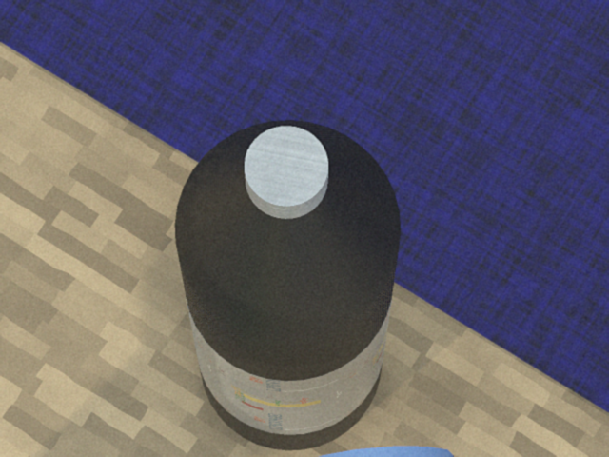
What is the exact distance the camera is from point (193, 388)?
113.3 cm

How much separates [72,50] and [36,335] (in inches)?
39.49

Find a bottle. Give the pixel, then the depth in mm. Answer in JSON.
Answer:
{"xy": [288, 280], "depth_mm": 878}

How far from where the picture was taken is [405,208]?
2076 millimetres

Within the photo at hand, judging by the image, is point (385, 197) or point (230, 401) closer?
point (385, 197)

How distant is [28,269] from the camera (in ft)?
3.770

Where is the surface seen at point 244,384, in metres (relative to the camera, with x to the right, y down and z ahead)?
(-0.026, 0.066, 1.002)

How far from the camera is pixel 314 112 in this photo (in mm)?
2101

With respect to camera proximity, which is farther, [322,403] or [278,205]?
[322,403]

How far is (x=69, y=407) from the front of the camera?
113.0 centimetres

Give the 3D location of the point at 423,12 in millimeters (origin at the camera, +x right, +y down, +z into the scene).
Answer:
(108, -195, 2128)

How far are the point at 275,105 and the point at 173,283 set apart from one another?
96.6 centimetres

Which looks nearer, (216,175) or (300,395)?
(216,175)

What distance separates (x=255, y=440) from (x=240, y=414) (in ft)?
0.153

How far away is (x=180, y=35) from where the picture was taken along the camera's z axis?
2.121 metres

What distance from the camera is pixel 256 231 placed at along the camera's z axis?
86.4 centimetres

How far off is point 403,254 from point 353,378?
3.450 feet

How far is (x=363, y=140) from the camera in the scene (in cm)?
209.4
